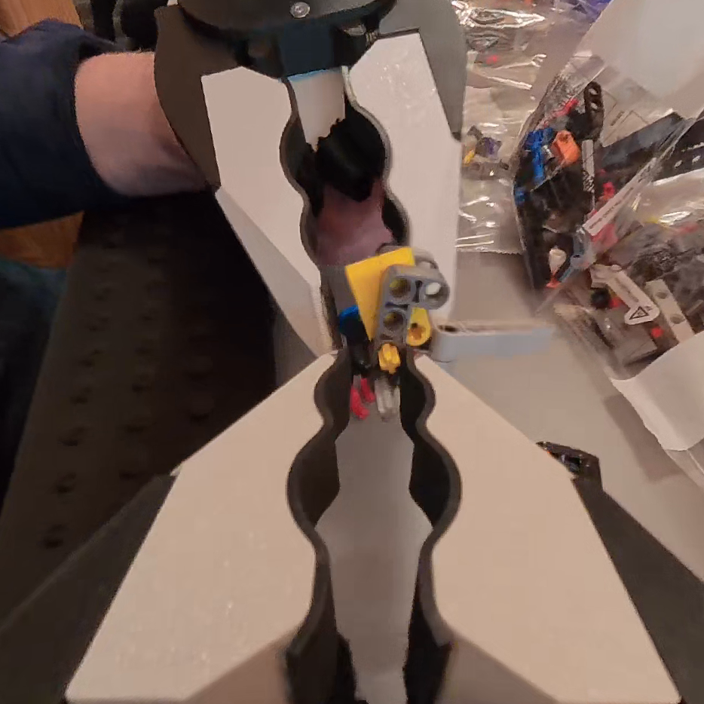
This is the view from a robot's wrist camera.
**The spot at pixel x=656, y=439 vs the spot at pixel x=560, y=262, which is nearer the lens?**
the spot at pixel x=656, y=439

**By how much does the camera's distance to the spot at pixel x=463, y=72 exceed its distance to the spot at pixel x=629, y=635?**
12.5 cm

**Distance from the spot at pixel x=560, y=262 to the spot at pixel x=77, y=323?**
22.3 cm

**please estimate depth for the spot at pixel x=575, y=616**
6.8 cm

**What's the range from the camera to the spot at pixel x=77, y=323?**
28.0 cm

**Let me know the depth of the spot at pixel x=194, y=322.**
27.3 cm

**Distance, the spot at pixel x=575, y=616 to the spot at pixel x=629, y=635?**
0.6 cm

